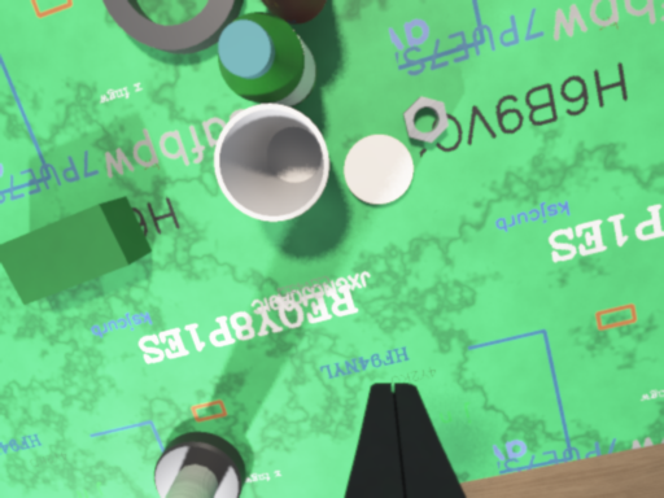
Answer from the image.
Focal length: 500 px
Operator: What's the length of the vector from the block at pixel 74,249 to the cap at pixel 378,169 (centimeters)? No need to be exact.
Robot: 26 cm
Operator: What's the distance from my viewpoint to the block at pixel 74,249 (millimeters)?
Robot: 414 mm
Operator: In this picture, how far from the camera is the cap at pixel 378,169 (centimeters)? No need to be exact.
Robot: 41 cm
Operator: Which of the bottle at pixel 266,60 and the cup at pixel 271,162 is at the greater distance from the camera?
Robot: the cup
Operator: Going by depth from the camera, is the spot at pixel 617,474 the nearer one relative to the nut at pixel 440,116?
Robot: no
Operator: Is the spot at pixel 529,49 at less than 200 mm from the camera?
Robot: no
